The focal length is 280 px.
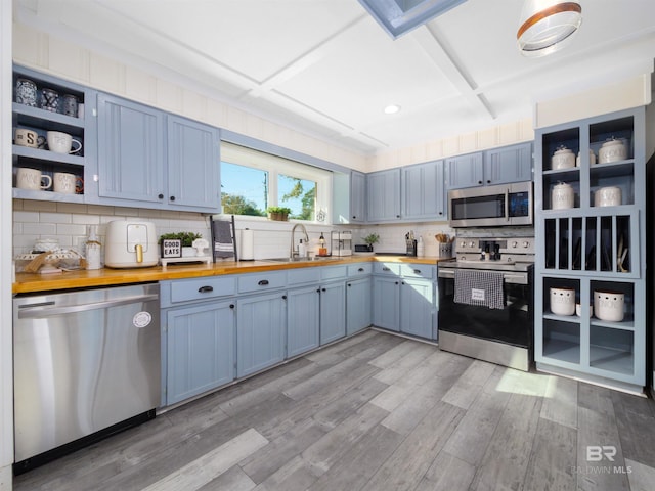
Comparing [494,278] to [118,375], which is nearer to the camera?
[118,375]

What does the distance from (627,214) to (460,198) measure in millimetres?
1363

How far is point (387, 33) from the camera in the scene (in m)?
1.79

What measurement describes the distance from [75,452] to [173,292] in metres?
0.93

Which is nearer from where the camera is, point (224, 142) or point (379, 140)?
point (224, 142)

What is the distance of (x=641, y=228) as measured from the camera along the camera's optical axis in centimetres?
206

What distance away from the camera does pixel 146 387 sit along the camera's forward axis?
68.2 inches

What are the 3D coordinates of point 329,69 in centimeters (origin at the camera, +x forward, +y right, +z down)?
(226, 1, -141)

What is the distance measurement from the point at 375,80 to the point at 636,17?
162 cm

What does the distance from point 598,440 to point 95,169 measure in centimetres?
347

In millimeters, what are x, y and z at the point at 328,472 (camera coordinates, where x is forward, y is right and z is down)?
(1376, 2, 1099)

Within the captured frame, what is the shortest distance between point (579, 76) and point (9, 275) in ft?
13.0

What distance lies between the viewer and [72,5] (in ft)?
5.45

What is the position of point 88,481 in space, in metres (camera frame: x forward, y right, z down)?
(1.32, -1.11, 1.09)

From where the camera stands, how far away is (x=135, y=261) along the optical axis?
77.4 inches

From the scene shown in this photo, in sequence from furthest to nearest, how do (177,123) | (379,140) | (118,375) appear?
1. (379,140)
2. (177,123)
3. (118,375)

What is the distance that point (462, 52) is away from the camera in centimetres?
205

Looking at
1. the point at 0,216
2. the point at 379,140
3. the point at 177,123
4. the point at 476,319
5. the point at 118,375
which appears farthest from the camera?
the point at 379,140

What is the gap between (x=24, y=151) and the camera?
1.67m

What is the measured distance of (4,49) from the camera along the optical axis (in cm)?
126

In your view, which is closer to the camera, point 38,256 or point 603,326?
point 38,256

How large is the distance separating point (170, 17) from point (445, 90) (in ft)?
7.24

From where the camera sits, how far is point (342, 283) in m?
3.12
